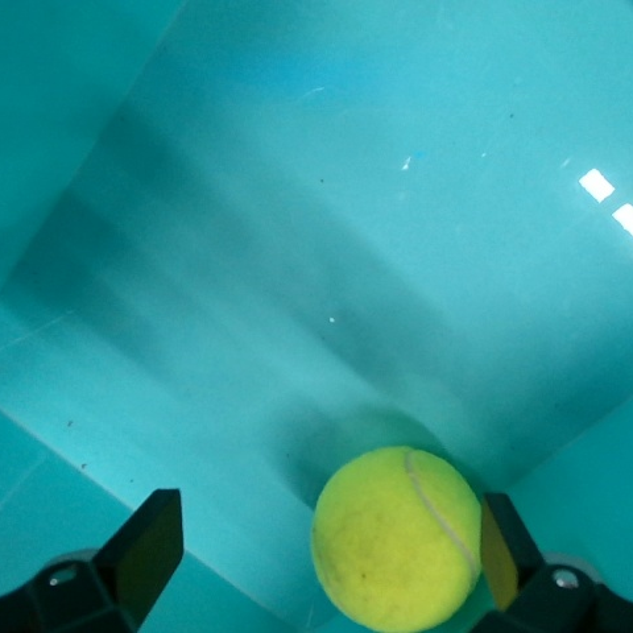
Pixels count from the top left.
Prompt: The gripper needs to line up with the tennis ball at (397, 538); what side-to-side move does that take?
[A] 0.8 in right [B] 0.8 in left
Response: [A] 0.8 in right

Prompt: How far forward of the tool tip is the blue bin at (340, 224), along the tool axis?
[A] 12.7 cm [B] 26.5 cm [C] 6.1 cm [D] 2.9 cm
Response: [D] 2.9 cm

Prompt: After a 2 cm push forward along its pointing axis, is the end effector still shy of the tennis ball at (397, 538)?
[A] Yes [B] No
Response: [B] No

